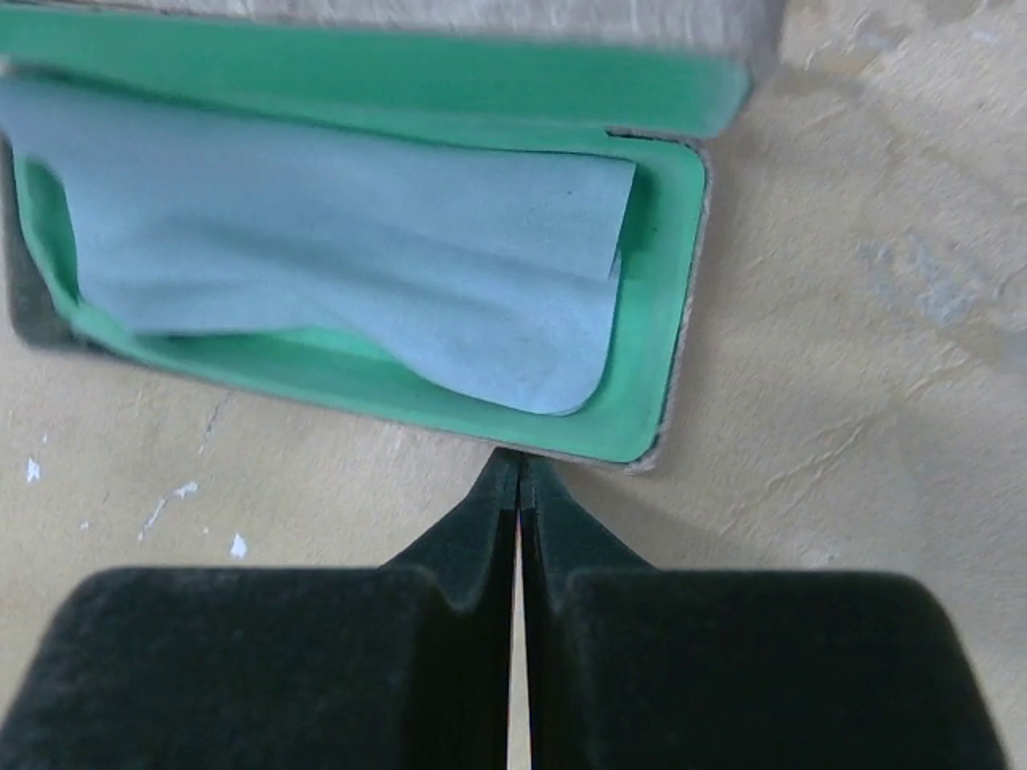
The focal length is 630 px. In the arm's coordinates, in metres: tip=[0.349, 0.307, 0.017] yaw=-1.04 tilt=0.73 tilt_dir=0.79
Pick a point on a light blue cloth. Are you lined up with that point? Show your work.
Light blue cloth: pixel (219, 223)
Spot straight below the gripper: (523, 455)
Gap right in the picture ≈ -0.064 m
Gap up in the picture ≈ 0.055 m
Picture right, in the arm's axes = (cos(yaw), sin(yaw)) = (cos(-1.04), sin(-1.04)) = (0.506, -0.862)
Picture up, in the arm's axes = (-sin(yaw), cos(yaw)) = (0.862, 0.506)
Move = gap right * picture right + gap up * picture up = -0.064 * (0.506, -0.862) + 0.055 * (0.862, 0.506) = (0.015, 0.083) m
New position = tip + move = (0.349, 0.307) + (0.015, 0.083) = (0.364, 0.390) m
Distance to move = sqrt(0.015^2 + 0.083^2) = 0.084 m
Lined up (within 0.02 m)? 0.084 >= 0.02, so no
